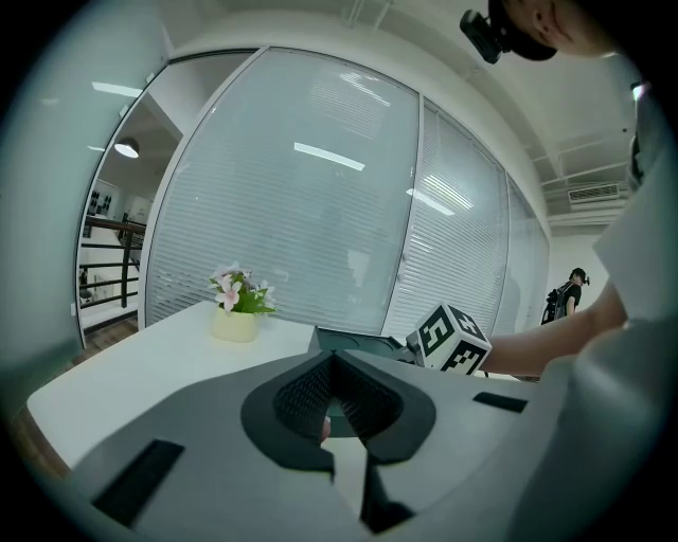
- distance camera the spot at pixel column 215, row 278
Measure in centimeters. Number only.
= 36.8
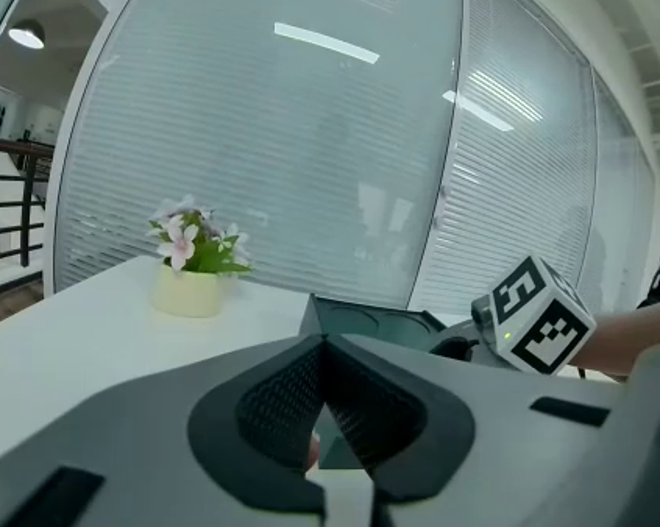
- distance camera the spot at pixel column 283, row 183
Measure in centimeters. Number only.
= 56.4
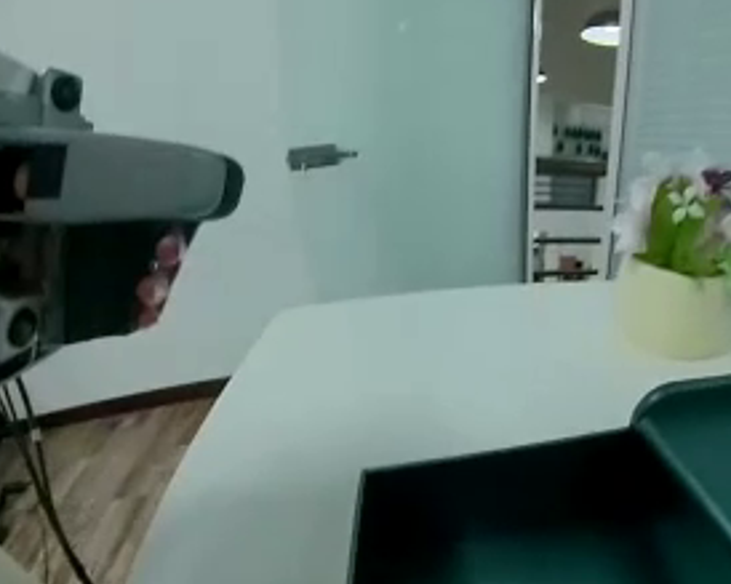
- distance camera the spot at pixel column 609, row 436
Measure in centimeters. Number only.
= 13.7
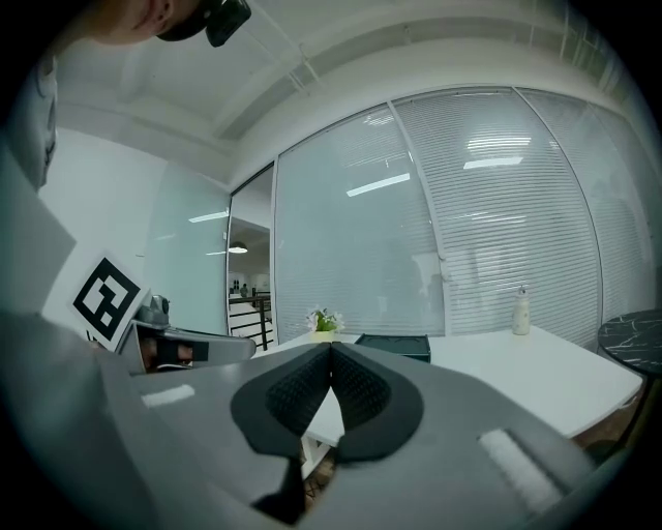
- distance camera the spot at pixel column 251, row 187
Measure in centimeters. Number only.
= 178.6
